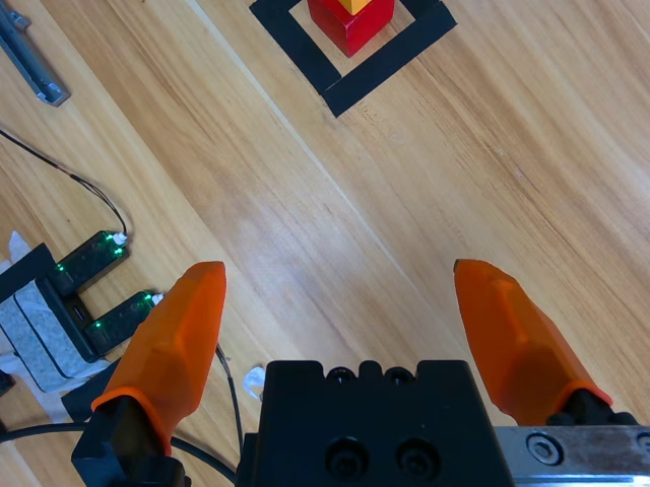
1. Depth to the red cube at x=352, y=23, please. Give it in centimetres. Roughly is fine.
23 centimetres.
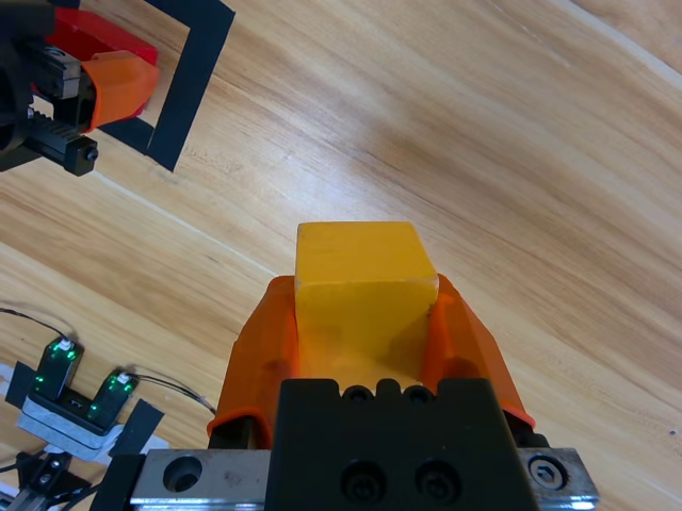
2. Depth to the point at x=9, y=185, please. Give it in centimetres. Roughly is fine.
29 centimetres.
